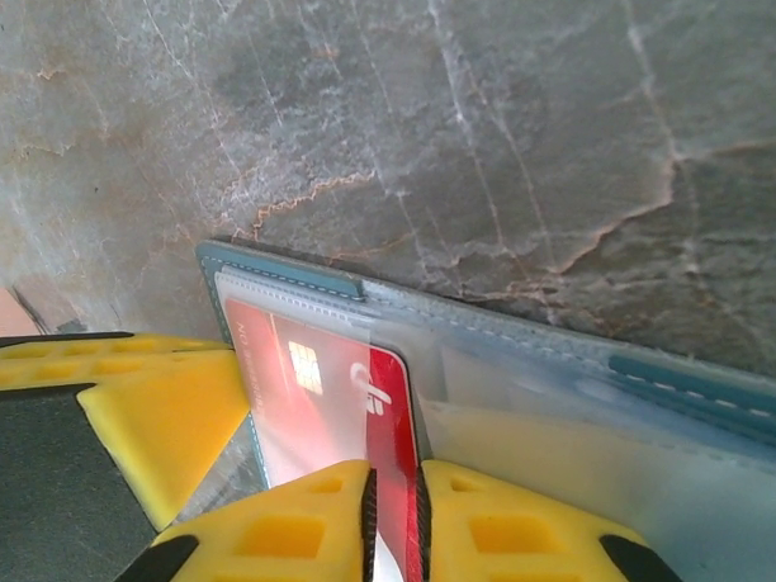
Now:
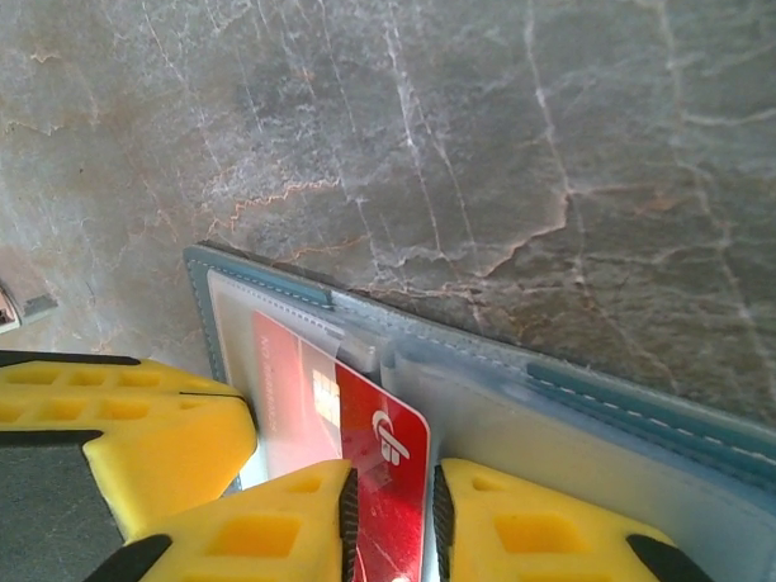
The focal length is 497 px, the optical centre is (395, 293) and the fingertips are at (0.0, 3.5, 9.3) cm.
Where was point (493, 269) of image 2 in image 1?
[573, 263]
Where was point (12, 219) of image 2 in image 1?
[35, 246]
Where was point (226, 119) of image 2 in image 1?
[241, 116]
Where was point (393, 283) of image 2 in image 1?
[445, 287]
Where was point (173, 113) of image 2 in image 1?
[184, 116]
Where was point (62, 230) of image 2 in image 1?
[83, 253]
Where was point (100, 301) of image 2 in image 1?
[126, 323]
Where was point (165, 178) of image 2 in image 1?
[181, 188]
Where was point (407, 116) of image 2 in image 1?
[455, 85]
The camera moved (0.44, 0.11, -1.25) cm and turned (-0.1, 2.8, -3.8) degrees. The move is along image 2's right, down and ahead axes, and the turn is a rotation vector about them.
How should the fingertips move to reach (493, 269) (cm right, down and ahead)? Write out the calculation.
Match in image 1: (573, 263)
Lens distortion: small
Without the rotation = (573, 263) rotated by (0.1, -2.8, 3.8) degrees = (548, 273)
Disparity in x = 548 - 493 = 55 px
Pixels from centre = 548 - 395 = 153 px
Depth = (focal length * move right - pixels from centre * move ahead) / disparity = (497 * 0.44 - 153 * (-1.25)) / 55 = (218.68 - (-191.25)) / 55 = 409.93 / 55 = 7.5 cm
Right of the camera = (x - centre x) * depth / focal length = (493 - 395) * 7.5 / 497 = 1.5 cm
Down from the camera = (y - centre y) * depth / focal length = (269 - 293) * 7.5 / 497 = -0.4 cm
From the fingertips = (right, down, depth) - fingertips = (1.5, -0.4, 7.5) - (0.0, 3.5, 9.3) = (1.5, -3.9, -1.8) cm
Between the fingers? no
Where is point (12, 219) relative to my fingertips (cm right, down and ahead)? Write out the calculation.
Match in image 1: (35, 246)
Lens distortion: small
Without the rotation = (35, 246) rotated by (0.1, -2.8, 3.8) degrees = (1, 218)
Disparity in x = 1 - 12 = -11 px
Pixels from centre = 1 - 395 = -394 px
Depth = (focal length * move right - pixels from centre * move ahead) / disparity = (497 * 0.44 - (-394) * (-1.25)) / (-11) = (218.68 - 492.5) / (-11) = -273.82 / (-11) = 24.9 cm
Right of the camera: about -19.5 cm
Down from the camera: about -3.7 cm
From the fingertips = (right, down, depth) - fingertips = (-19.5, -3.7, 24.9) - (0.0, 3.5, 9.3) = (-19.5, -7.2, 15.6) cm
Between the fingers? no
